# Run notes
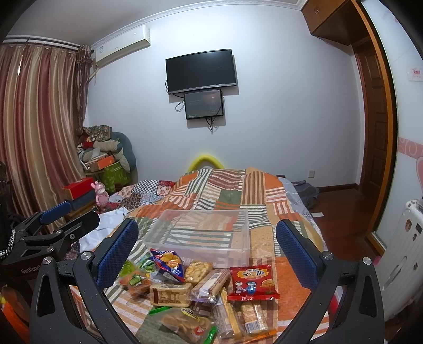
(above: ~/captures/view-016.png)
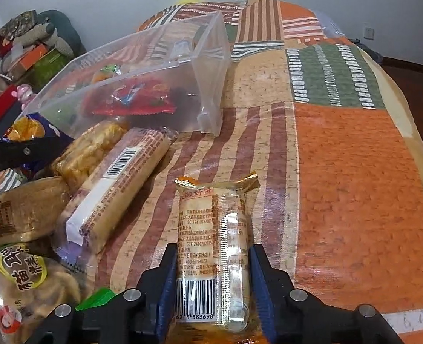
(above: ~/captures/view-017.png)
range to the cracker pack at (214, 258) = 4 inches
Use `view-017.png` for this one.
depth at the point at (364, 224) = 4 inches
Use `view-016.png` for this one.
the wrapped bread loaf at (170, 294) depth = 9 inches
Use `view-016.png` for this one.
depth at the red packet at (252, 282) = 10 inches
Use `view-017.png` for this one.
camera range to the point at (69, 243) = 5 inches
